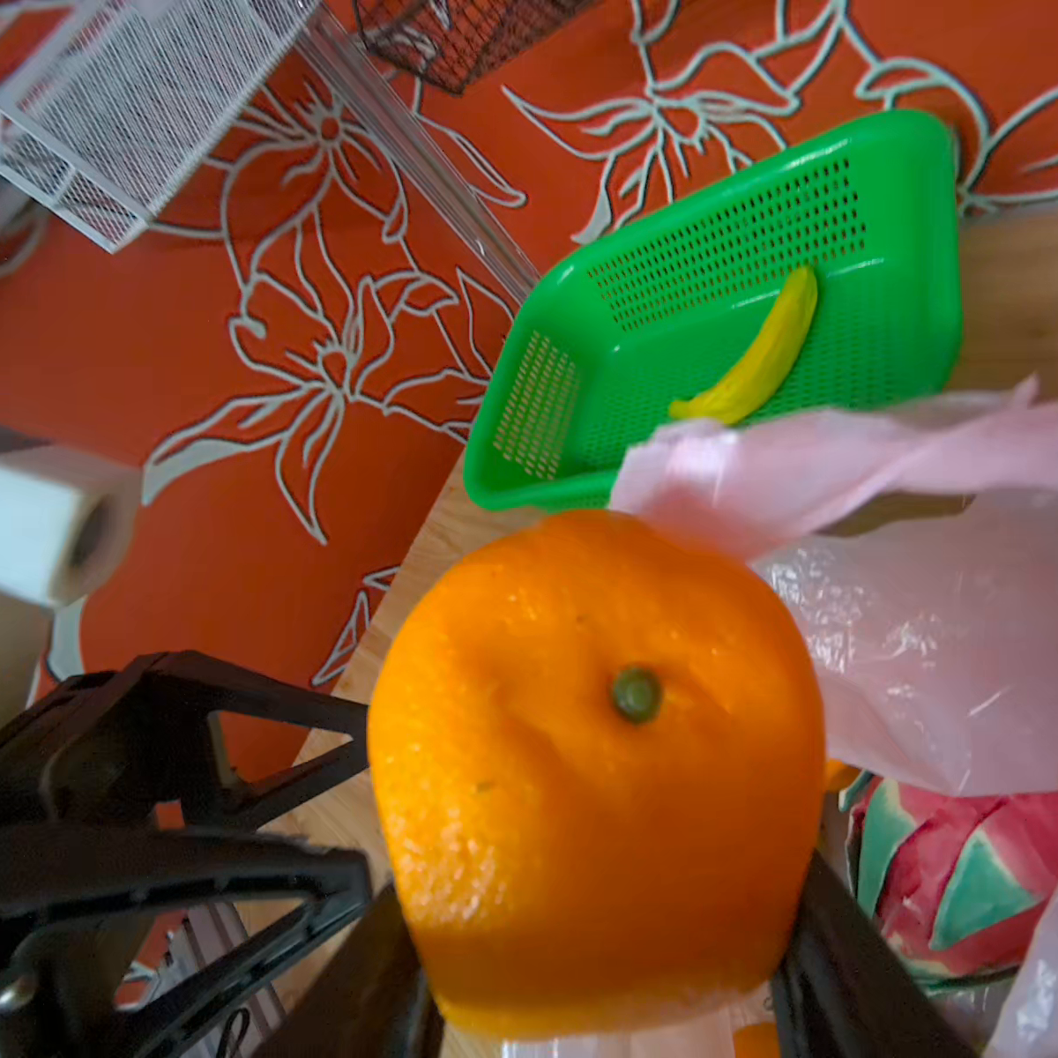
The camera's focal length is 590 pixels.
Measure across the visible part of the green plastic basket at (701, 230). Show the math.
True size ≈ 37.2 cm
Opposite edges: (483, 398), (957, 235)
Size in pixels = √((957 − 483)² + (398 − 235)²) = 501 px
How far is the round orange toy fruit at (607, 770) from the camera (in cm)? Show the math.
True size ≈ 5.8 cm
Opposite edges: (379, 817), (824, 726)
Size in pixels = √((824 − 379)² + (817 − 726)²) = 454 px
Depth = focal length × true size ÷ size in pixels = 590 × 5.8 ÷ 454 = 7.5 cm
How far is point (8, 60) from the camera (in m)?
0.450
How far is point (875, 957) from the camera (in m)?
0.067
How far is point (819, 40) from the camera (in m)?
0.418
